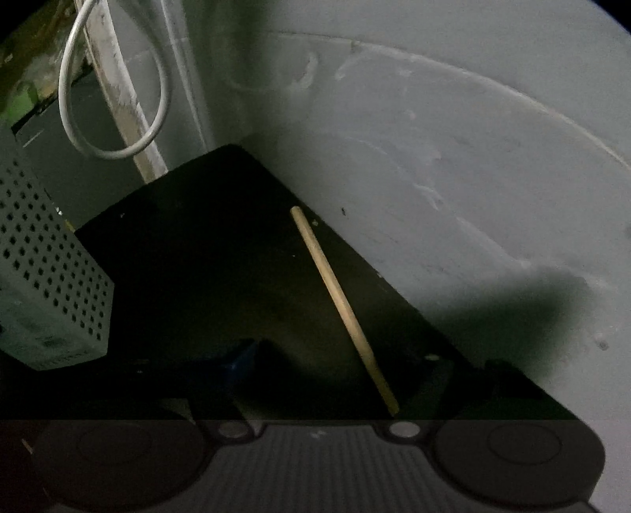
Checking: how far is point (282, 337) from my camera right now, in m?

Its depth is about 0.168m.

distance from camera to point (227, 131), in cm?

That's 35.0cm.

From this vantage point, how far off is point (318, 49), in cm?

Point (318, 49) sits about 12.9cm away.

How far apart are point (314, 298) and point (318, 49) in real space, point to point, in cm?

It's about 15.1cm.

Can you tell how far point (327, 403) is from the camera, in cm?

I'd estimate 14.3cm.

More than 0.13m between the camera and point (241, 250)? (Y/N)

Y

